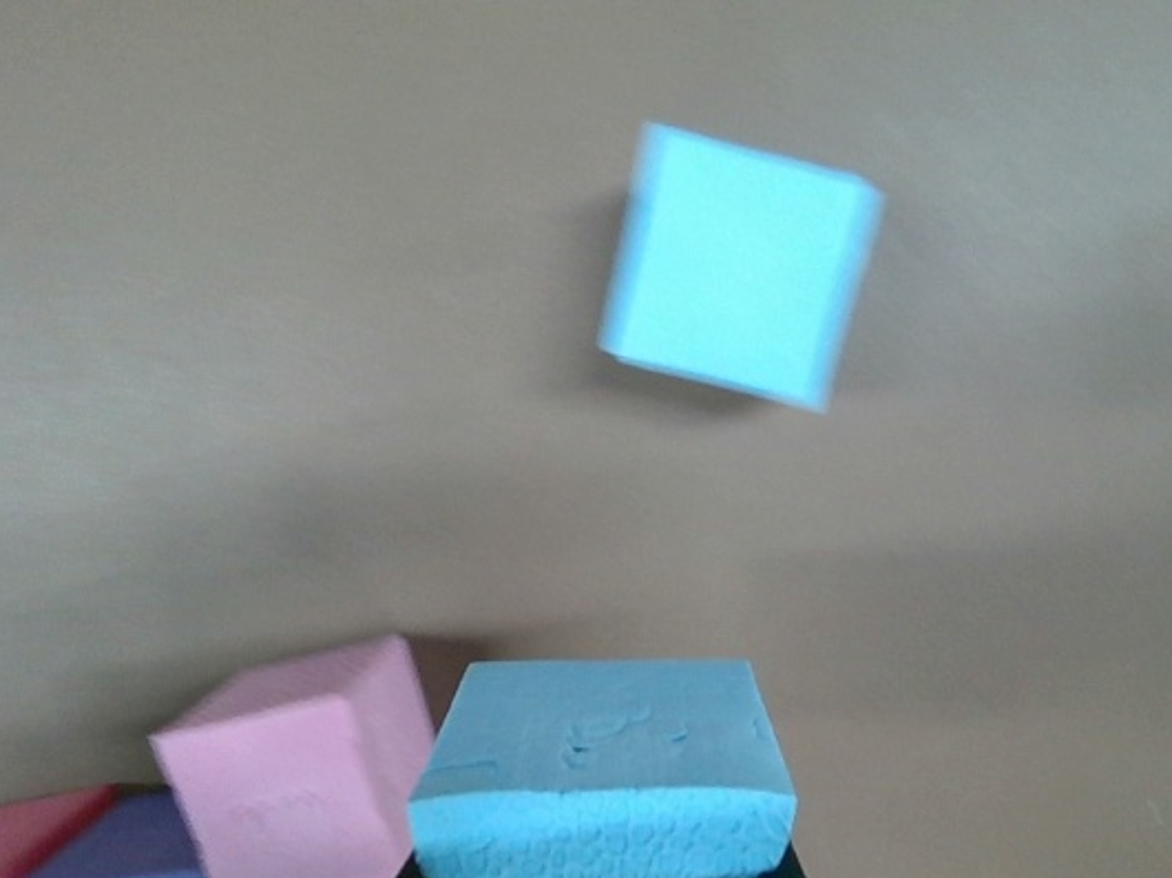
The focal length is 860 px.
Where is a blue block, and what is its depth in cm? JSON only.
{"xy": [744, 244], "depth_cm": 22.3}
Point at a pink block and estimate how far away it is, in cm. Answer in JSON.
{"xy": [293, 768], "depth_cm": 25.2}
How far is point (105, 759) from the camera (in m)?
0.32
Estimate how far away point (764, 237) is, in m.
0.22
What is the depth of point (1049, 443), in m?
0.29
